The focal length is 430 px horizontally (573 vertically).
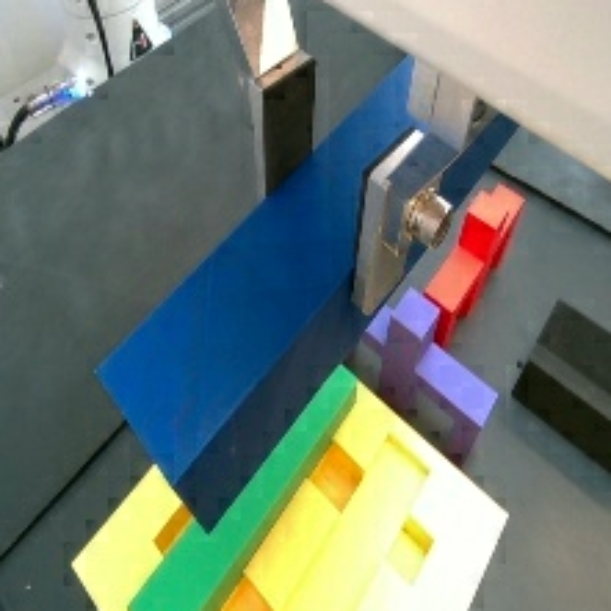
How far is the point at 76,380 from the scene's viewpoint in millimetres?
389

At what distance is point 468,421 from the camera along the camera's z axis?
34.6 centimetres

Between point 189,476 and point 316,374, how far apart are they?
0.184ft

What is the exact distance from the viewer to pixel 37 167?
377 mm

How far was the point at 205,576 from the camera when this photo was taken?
0.277 m

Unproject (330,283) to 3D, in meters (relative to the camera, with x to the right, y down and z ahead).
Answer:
(0.008, -0.005, 0.144)

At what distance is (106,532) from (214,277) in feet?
0.818

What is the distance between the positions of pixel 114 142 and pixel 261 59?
0.328 m

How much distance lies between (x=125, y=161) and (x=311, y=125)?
1.035 ft

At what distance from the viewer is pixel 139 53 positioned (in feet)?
1.801

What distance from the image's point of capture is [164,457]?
0.379 ft

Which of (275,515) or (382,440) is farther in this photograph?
(382,440)

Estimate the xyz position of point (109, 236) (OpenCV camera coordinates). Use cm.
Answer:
(-18.6, -4.9, 40.8)

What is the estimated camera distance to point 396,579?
29.9 cm

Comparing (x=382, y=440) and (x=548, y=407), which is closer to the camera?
(x=382, y=440)

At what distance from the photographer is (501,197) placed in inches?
18.34

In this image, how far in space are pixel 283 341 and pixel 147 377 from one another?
0.041m

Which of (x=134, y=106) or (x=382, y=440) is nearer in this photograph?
(x=382, y=440)

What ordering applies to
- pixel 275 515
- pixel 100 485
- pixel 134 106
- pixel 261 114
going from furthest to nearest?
pixel 134 106
pixel 100 485
pixel 275 515
pixel 261 114

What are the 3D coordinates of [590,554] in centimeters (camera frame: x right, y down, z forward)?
(23.6, 15.5, 35.5)

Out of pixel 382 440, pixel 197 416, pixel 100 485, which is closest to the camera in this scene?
pixel 197 416

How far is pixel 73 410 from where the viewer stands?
387 mm

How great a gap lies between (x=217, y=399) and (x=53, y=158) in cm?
34.8
